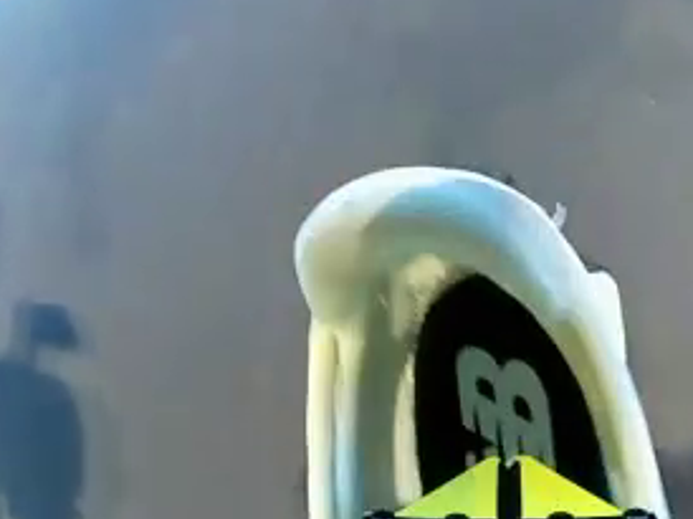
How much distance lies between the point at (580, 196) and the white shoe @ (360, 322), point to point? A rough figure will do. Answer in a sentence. It's about 12 cm.
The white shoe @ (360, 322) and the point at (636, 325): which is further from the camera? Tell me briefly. Farther: the point at (636, 325)
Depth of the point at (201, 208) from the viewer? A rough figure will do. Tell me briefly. Roughly 25 cm from the viewpoint.
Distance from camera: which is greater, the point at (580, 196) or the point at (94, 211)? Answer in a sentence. I'd go with the point at (94, 211).
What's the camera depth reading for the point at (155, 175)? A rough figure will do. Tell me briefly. 26 cm.
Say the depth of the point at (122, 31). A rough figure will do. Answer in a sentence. I'd say 31 cm.
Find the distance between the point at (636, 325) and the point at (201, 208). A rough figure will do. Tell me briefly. Looks like 19 cm.
